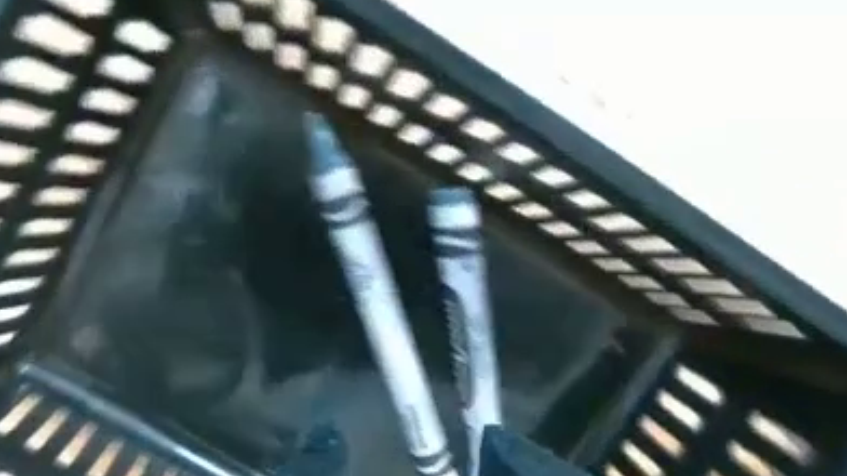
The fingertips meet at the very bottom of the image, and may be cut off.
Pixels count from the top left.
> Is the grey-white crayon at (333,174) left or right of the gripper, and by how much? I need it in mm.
Left by 16 millimetres.
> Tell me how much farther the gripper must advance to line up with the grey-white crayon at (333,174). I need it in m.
About 0.053 metres.
